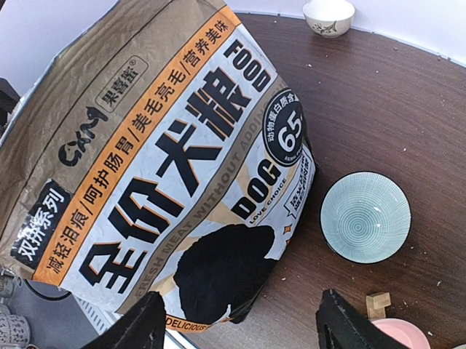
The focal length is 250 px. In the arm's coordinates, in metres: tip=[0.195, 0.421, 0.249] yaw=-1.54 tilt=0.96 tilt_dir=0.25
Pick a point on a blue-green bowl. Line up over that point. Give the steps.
Blue-green bowl: pixel (365, 217)
Going straight down, the gripper lands at: (294, 298)
Error right in the image ≈ 0.103 m
Error up in the image ≈ 0.089 m
Image right, in the arm's axes = (cos(yaw), sin(yaw)) = (cos(-1.54), sin(-1.54)) = (0.031, -1.000)
Image up, in the arm's axes = (-sin(yaw), cos(yaw)) = (1.000, 0.031)
Move = error right × image right + error up × image up = 0.103 × (0.031, -1.000) + 0.089 × (1.000, 0.031) = (0.092, -0.100) m
Goal = tip + move = (0.195, 0.421) + (0.092, -0.100) = (0.287, 0.321) m
Distance to move = √(0.092² + (-0.100)²) = 0.136 m
Lined up before moving (within 0.02 m)? 0.136 ≥ 0.02, so no
